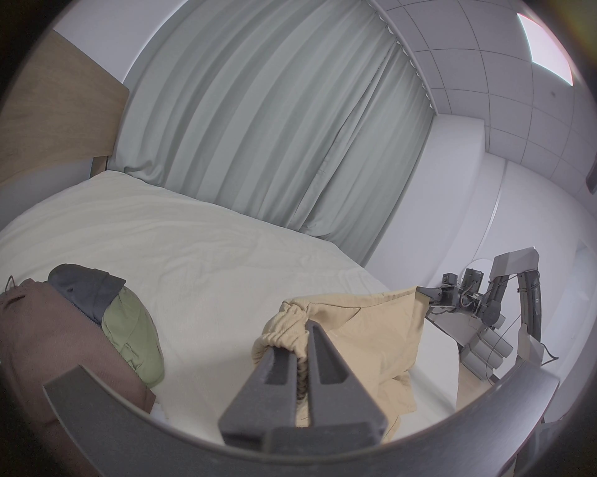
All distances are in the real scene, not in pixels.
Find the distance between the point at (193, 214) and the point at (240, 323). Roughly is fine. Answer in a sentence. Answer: As the crow flies, the point at (193, 214) to the point at (240, 323) is 59 cm.
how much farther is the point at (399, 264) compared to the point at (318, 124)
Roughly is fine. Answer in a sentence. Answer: Taking the point at (318, 124) as the reference, the point at (399, 264) is farther away by 82 cm.
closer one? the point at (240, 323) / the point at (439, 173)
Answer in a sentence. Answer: Of the point at (240, 323) and the point at (439, 173), the camera is closer to the point at (240, 323).
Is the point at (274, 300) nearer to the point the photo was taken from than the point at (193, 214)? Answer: yes
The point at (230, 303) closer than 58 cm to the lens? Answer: yes
